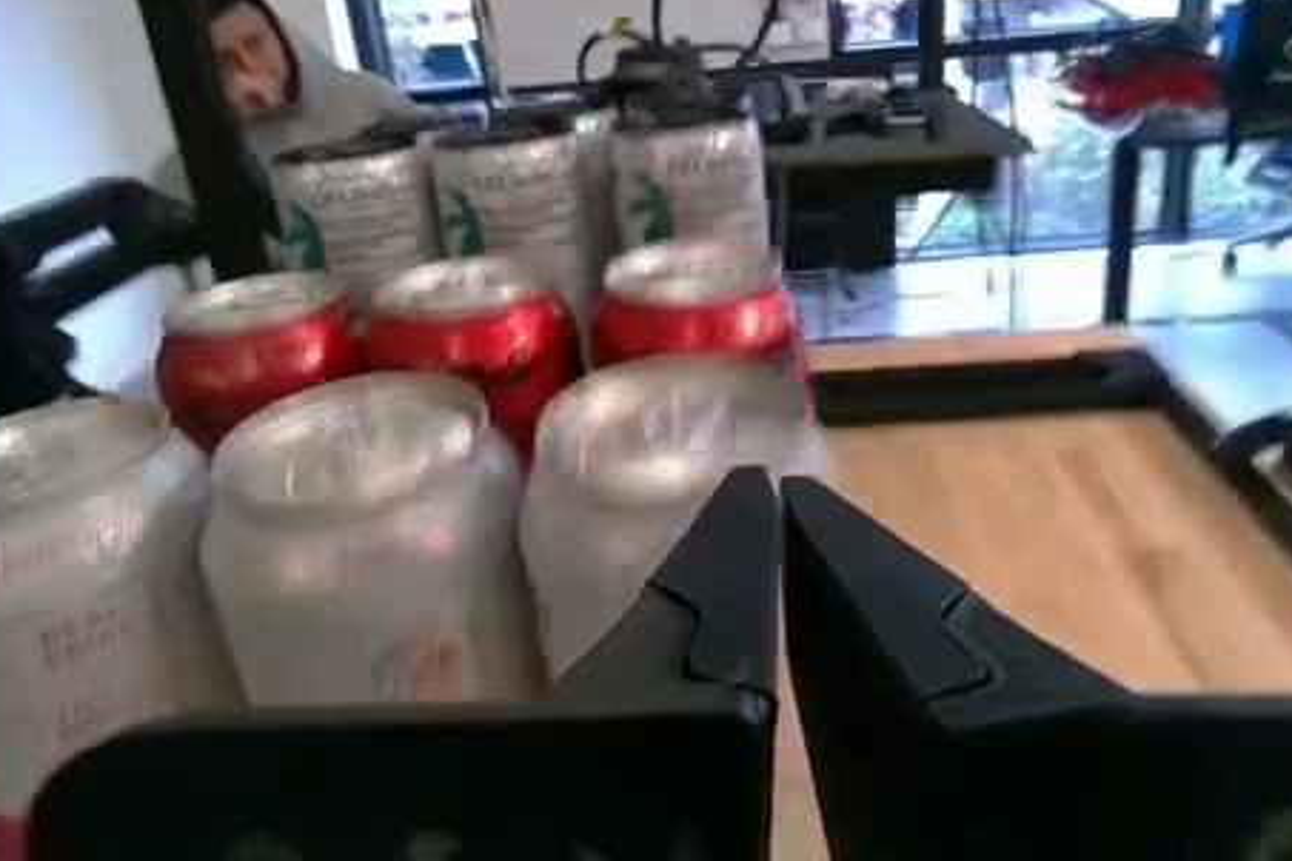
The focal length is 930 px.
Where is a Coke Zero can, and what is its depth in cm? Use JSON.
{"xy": [263, 343], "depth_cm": 26.7}
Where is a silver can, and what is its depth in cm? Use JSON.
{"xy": [357, 543], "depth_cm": 17.2}
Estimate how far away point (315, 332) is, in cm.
27.5
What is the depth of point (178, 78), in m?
0.68
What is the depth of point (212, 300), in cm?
29.7
